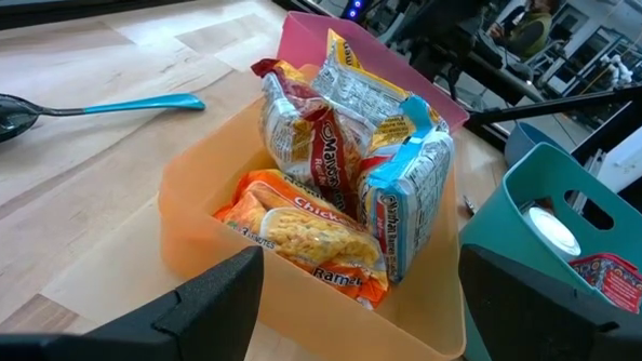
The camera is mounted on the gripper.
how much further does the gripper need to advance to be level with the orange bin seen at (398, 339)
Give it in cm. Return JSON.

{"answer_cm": 5}

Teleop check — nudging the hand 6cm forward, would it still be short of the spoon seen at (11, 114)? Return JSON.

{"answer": true}

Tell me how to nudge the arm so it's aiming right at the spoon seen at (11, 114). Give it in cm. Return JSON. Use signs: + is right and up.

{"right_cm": -21, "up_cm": 3}

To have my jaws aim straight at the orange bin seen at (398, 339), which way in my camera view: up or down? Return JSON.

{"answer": "down"}

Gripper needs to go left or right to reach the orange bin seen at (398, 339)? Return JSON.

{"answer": "right"}

